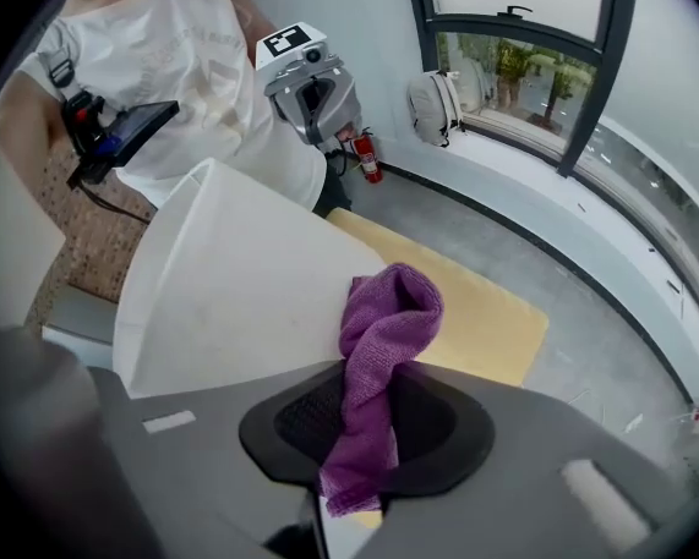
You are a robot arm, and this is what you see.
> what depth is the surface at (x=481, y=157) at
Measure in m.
The depth is 0.768 metres.
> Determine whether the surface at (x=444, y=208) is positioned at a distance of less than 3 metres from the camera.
Yep
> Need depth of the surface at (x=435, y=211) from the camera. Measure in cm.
Looks like 116.2 centimetres.
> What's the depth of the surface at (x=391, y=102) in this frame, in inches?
Maybe 33.0 inches.
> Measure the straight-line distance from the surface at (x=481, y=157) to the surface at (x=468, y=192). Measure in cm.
The distance is about 25.4 centimetres.
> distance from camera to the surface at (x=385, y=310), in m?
Roughly 0.111 metres.
